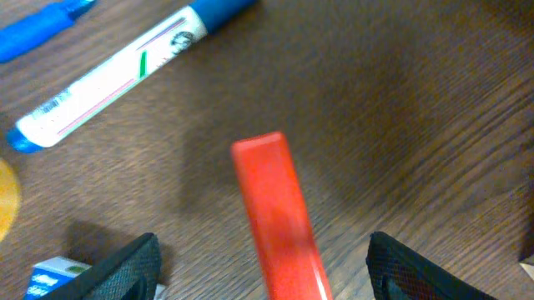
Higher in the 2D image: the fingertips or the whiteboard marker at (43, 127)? The whiteboard marker at (43, 127).
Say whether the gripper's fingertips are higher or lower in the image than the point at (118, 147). Lower.
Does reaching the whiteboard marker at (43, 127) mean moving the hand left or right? Left.
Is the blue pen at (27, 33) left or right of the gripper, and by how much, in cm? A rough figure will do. Left by 11 centimetres.
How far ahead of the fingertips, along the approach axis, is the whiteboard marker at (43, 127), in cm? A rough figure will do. About 4 centimetres.
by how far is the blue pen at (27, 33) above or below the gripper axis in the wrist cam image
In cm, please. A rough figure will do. Up by 7 centimetres.
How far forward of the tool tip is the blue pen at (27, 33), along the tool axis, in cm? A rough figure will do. About 7 centimetres.
